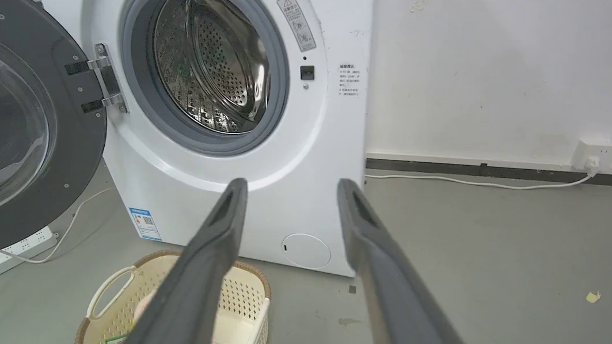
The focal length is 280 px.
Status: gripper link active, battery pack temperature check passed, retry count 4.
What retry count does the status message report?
The status message reports a retry count of 4.

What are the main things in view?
Washing machine, basket, power strip, cord, wall socket, gripper fingers

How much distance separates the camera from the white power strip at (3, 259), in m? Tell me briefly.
The camera is 0.721 m from the white power strip at (3, 259).

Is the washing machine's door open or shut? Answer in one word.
Open

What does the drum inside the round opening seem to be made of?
Shiny metal

